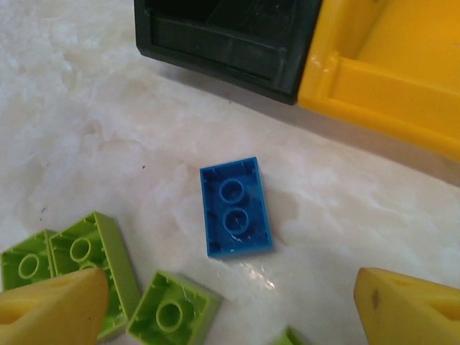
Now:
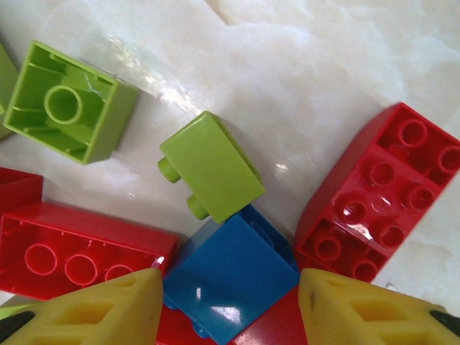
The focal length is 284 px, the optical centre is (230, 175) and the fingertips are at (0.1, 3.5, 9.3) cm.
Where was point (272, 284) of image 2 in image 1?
out of view
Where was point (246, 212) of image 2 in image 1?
out of view
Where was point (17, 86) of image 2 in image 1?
[140, 303]
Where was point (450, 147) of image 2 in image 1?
out of view
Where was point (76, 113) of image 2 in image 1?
[177, 322]
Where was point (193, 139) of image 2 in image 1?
out of view
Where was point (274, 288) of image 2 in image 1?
out of view
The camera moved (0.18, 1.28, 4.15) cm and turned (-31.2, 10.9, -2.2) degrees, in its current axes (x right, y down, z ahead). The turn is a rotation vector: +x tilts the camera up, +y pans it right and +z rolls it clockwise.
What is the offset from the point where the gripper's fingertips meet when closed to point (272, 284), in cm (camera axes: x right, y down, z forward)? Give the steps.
Match in image 1: out of view, so can't triangulate
Estimated depth ≈ 9.9 cm
Right of the camera = (x - centre x) * depth / focal length = (272 - 230) * 9.9 / 284 = 1.5 cm
Down from the camera = (y - centre y) * depth / focal length = (284 - 175) * 9.9 / 284 = 3.8 cm
From the fingertips = (right, down, depth) - fingertips = (1.5, 3.8, 9.9) - (0.1, 3.5, 9.3) = (1.4, 0.3, 0.6) cm
Is that point where the fingertips would close? yes
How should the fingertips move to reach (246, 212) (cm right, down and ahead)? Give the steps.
Match in image 1: out of view, so can't triangulate
Estimated depth ≈ 11.3 cm
Right of the camera = (x - centre x) * depth / focal length = (246 - 230) * 11.3 / 284 = 0.6 cm
Down from the camera = (y - centre y) * depth / focal length = (212 - 175) * 11.3 / 284 = 1.5 cm
From the fingertips = (right, down, depth) - fingertips = (0.6, 1.5, 11.3) - (0.1, 3.5, 9.3) = (0.5, -2.0, 2.0) cm
Is that point where the fingertips would close? no
